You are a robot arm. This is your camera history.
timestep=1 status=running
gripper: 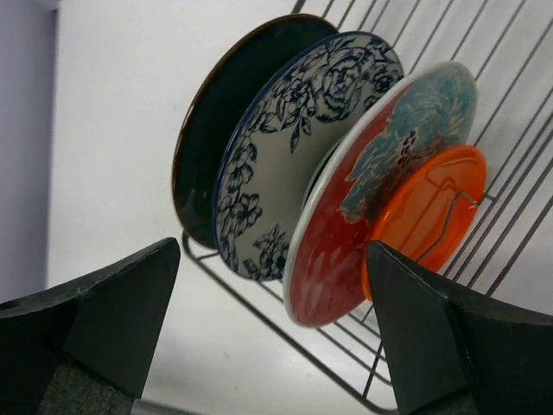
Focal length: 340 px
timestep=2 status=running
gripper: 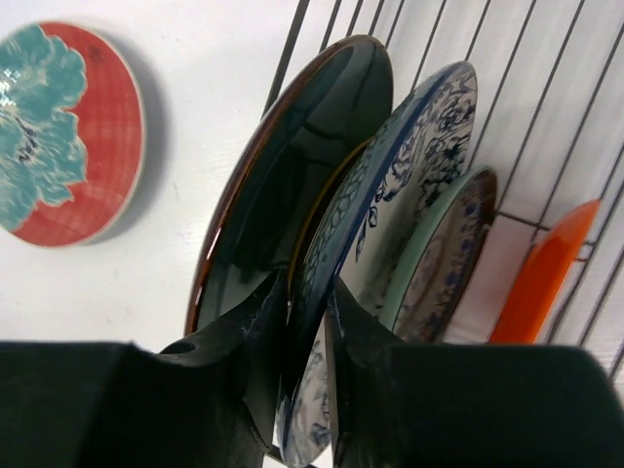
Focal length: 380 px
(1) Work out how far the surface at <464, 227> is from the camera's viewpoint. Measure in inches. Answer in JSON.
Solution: {"value_in": 9.6}
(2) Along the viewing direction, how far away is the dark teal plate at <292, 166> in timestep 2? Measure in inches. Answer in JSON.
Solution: {"value_in": 5.6}
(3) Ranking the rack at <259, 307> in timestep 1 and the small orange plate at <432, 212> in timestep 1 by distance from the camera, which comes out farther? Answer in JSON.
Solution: {"value": "rack"}
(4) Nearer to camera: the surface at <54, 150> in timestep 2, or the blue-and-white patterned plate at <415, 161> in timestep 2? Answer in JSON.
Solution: {"value": "blue-and-white patterned plate at <415, 161> in timestep 2"}
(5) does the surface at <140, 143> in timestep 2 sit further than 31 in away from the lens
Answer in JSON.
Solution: {"value": false}
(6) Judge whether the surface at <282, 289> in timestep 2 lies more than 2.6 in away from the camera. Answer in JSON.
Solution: {"value": true}
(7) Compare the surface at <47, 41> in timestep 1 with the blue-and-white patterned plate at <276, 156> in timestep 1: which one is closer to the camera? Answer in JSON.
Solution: {"value": "blue-and-white patterned plate at <276, 156> in timestep 1"}
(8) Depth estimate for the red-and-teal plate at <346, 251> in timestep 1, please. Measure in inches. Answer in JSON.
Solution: {"value_in": 9.9}
